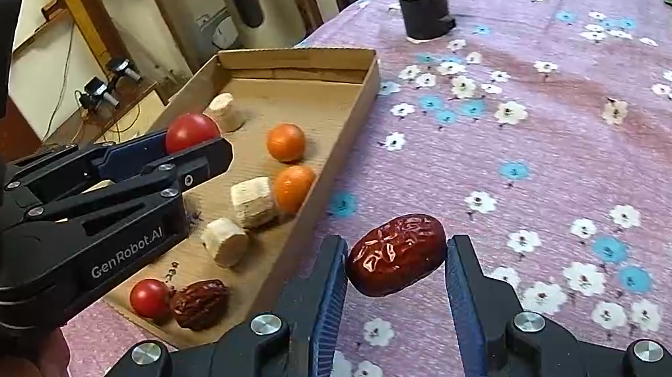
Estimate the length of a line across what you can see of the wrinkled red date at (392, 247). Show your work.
Real span ~ 2.1 cm
Endpoints: (381, 225), (412, 285)
Apparent span = sqrt((412 - 381)**2 + (285 - 225)**2) = 68 px
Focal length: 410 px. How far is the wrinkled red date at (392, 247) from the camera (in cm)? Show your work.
Distance = focal length * real span / apparent span = 410 * 2.1 / 68 = 12.7 cm
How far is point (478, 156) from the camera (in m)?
0.313
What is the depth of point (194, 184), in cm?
16.9
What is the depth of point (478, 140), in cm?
32.5
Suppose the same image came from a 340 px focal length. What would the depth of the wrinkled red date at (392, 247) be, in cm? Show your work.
Distance = focal length * real span / apparent span = 340 * 2.1 / 68 = 10.5 cm
